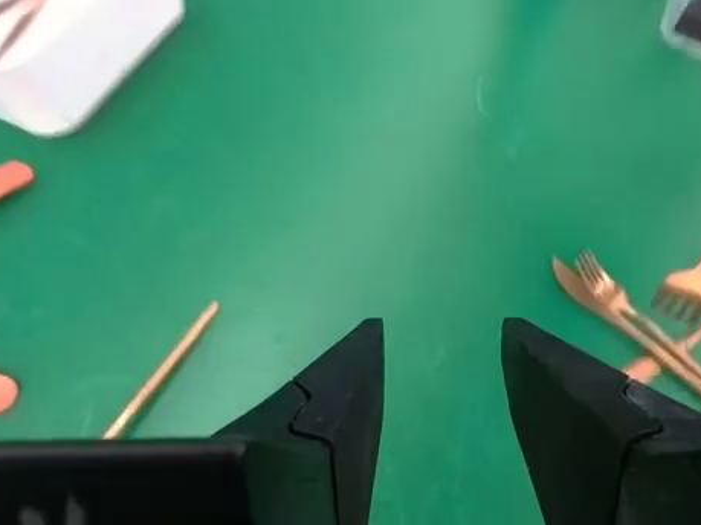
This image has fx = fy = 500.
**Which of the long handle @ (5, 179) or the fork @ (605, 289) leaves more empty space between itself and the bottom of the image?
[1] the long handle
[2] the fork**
[1]

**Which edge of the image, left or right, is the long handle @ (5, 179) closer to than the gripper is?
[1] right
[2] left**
[2]

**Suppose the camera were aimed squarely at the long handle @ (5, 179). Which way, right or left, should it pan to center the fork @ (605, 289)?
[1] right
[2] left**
[1]

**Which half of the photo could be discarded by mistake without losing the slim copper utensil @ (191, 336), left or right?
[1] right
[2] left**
[1]

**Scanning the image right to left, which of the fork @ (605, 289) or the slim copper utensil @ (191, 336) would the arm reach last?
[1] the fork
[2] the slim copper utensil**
[2]

